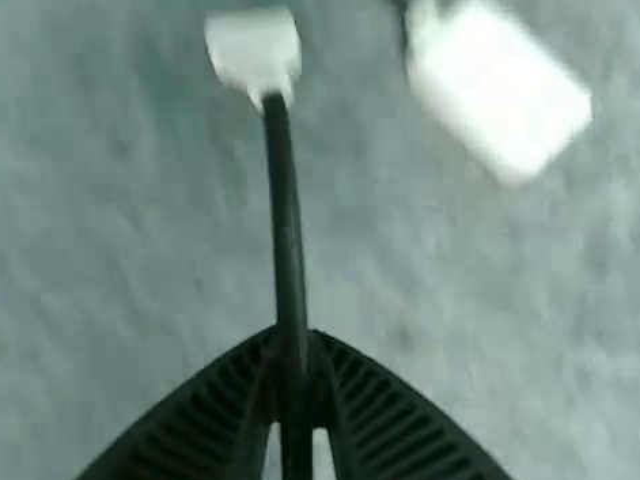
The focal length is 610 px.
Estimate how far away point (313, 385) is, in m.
0.117
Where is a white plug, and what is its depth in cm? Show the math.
Pixel: (480, 74)
Edge pixels: (412, 6), (560, 150)
Span in the image = √((560 − 412)² + (150 − 6)²) = 206 px
Physical span ≈ 6.3 cm
Depth = focal length × physical span ÷ span in the image = 610 × 6.3 ÷ 206 = 18.7 cm
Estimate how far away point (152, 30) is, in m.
0.178
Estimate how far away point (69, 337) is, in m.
0.169
